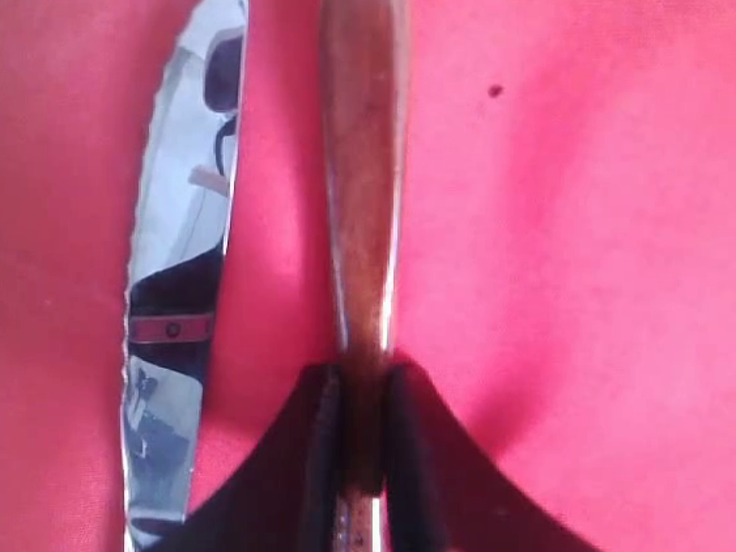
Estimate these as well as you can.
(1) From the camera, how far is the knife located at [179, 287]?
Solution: about 11.2 cm
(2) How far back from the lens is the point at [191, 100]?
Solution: about 10.3 cm
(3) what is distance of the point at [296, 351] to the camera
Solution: about 11.6 cm
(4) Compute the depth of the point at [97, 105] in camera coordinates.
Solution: about 10.3 cm
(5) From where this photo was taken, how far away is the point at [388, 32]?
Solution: about 9.7 cm
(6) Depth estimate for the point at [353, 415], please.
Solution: about 11.0 cm
